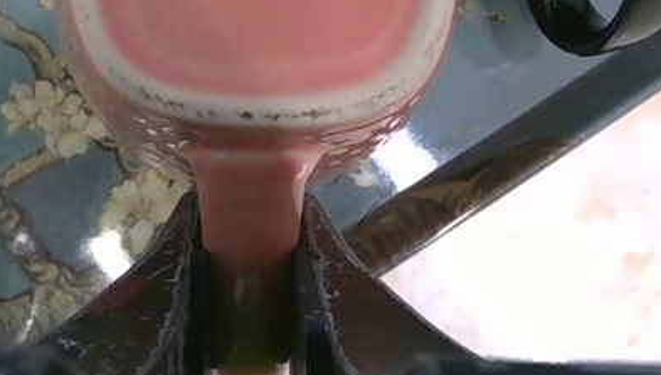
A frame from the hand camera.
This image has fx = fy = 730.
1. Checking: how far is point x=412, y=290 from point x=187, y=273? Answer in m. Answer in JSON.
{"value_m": 0.114}
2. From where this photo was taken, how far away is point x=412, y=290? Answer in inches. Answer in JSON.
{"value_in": 8.1}
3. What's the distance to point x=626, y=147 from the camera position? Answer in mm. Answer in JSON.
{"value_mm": 209}
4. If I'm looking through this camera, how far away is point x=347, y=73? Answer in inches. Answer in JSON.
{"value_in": 3.5}
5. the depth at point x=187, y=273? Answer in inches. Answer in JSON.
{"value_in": 3.9}
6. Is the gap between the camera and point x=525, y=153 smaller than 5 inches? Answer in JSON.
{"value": false}
